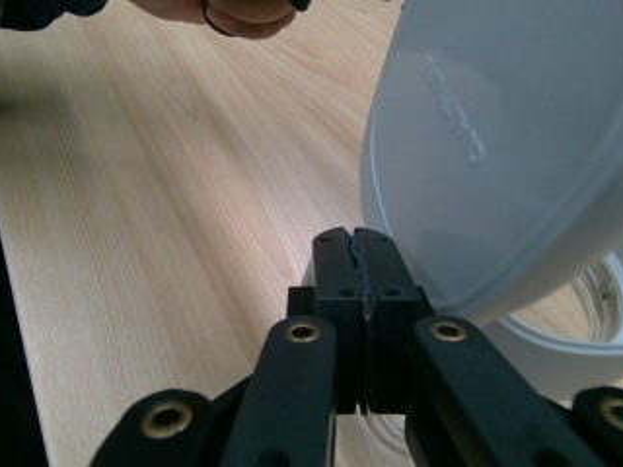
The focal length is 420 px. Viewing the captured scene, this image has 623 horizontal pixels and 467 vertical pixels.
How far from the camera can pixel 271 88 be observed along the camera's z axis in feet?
1.099

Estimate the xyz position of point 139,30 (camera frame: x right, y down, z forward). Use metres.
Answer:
(-0.148, -0.175, 0.362)

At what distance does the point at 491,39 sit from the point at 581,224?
0.039 meters

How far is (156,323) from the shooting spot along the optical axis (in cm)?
19.9

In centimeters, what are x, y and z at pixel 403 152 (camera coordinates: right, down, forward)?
(2.5, -2.2, 11.3)

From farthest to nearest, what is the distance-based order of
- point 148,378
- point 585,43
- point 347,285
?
point 148,378, point 347,285, point 585,43

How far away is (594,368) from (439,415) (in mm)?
58

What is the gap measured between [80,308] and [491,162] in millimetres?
192

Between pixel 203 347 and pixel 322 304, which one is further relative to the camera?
pixel 203 347

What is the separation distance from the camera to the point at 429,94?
0.317ft

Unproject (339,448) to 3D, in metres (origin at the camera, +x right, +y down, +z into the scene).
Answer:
(0.012, 0.089, 0.174)

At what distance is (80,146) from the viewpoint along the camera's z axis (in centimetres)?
26.4

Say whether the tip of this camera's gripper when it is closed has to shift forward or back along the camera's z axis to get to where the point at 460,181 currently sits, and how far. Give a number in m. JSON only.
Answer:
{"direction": "back", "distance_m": 0.027}

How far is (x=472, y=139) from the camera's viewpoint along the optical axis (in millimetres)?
82

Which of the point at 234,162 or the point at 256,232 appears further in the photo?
the point at 234,162

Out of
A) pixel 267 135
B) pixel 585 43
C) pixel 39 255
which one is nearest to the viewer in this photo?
pixel 585 43

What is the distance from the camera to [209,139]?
28.6 centimetres

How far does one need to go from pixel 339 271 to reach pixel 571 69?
54 millimetres

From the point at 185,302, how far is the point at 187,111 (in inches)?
6.13

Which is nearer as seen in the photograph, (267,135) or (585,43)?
(585,43)

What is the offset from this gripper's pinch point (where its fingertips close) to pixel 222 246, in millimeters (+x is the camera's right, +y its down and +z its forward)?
(-58, 1, 120)

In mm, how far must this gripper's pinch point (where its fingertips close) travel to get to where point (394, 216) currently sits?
20

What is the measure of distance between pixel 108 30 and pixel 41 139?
14.6 centimetres

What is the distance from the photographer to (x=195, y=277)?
0.218 metres

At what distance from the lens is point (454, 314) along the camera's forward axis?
0.282 feet

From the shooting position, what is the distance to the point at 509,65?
0.244 ft

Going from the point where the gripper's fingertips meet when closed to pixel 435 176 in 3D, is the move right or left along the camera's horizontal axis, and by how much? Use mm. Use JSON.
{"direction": "right", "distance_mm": 18}
